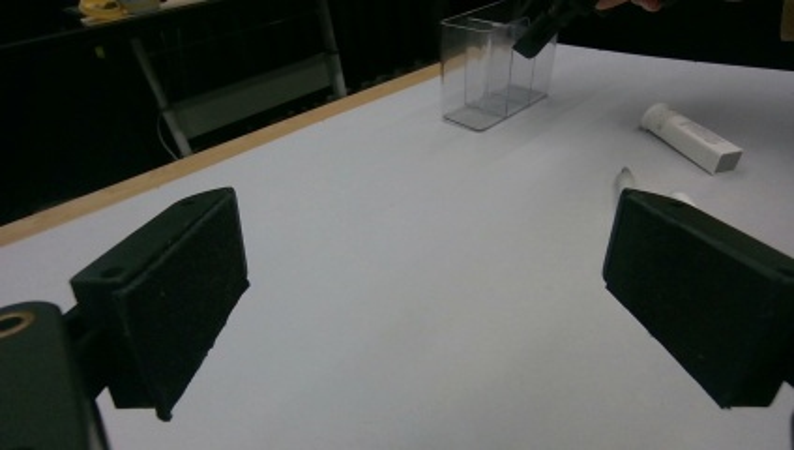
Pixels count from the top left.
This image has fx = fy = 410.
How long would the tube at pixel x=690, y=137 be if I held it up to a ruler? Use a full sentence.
The span of the tube at pixel x=690, y=137 along its longest direction is 9.0 cm.

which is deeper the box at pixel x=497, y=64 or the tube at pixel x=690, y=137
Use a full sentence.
Of the box at pixel x=497, y=64 and the tube at pixel x=690, y=137, the more remote from the camera is the box.

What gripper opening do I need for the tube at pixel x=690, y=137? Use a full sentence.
The tube at pixel x=690, y=137 is roughly 2.8 cm across.

